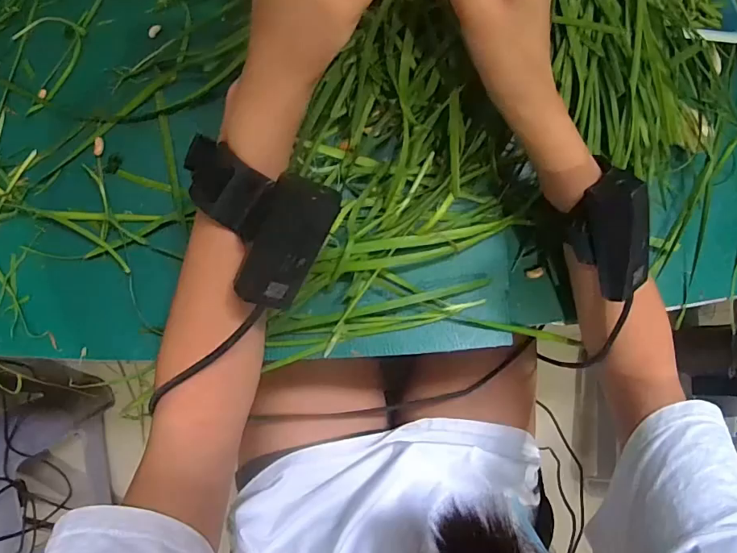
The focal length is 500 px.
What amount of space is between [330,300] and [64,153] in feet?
0.795

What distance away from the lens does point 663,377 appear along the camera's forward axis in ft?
0.962

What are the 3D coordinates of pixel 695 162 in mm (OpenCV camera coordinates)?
(276, -88, 337)

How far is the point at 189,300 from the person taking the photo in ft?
0.903

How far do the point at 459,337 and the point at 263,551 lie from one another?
10.65 inches

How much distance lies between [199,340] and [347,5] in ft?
0.657

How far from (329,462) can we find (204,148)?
31.7 cm

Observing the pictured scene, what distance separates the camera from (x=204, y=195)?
0.838 ft

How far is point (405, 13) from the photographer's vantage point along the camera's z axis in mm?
303

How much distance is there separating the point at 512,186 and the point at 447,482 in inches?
10.83

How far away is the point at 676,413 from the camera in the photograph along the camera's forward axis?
0.869 feet

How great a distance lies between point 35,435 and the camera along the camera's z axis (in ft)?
2.414

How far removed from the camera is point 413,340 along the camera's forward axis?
0.344 metres

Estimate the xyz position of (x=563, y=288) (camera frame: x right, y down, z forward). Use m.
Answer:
(0.143, 0.009, 0.342)

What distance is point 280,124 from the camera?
0.247 meters

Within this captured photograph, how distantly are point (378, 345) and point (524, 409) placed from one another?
238 mm

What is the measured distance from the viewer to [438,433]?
0.465 m

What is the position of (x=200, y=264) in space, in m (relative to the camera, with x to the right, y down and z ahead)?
(-0.095, -0.006, 0.271)
